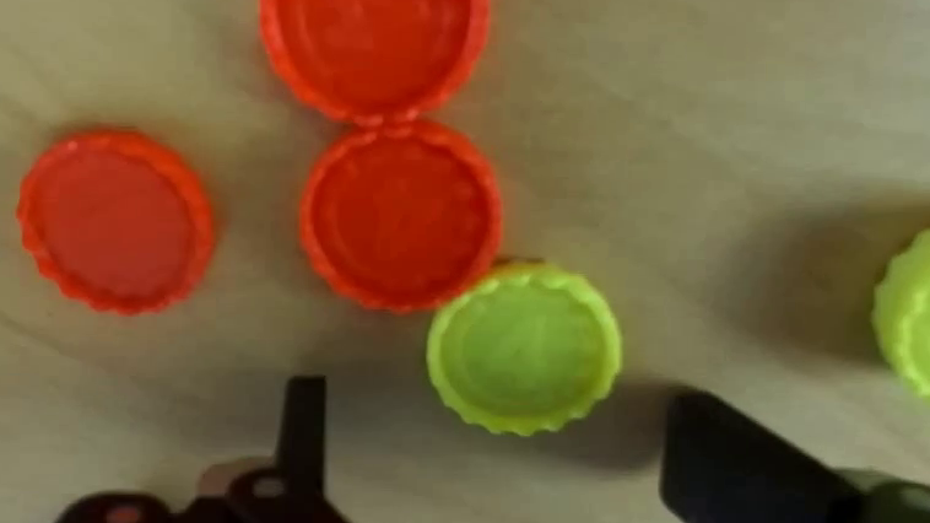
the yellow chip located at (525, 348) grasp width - 3 cm
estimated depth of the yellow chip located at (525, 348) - 15 cm
